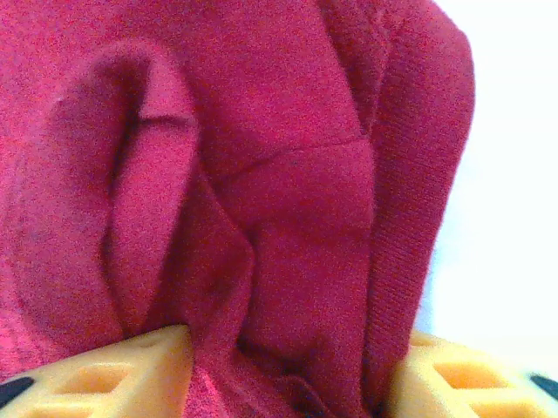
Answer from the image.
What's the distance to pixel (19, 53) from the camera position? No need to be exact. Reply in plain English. Pixel (19, 53) appears at a camera distance of 3 in.
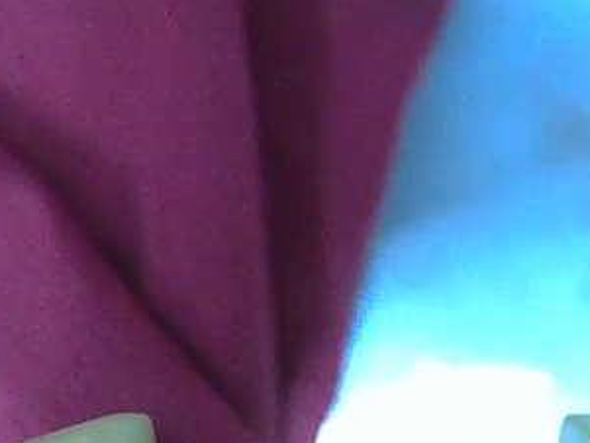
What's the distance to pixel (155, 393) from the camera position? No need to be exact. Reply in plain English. Pixel (155, 393) appears at a camera distance of 5 in.
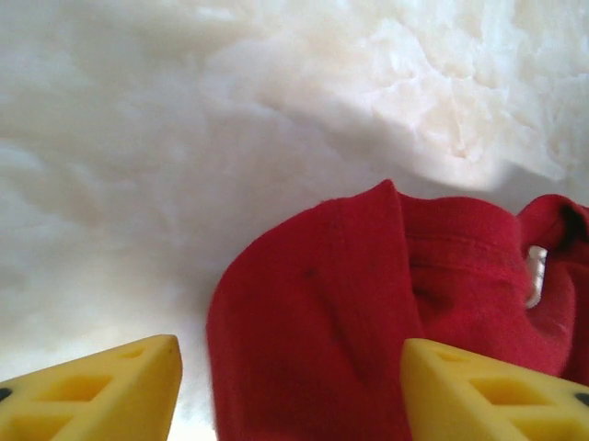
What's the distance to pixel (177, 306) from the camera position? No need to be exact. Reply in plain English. Pixel (177, 306) appears at a camera distance of 5 in.
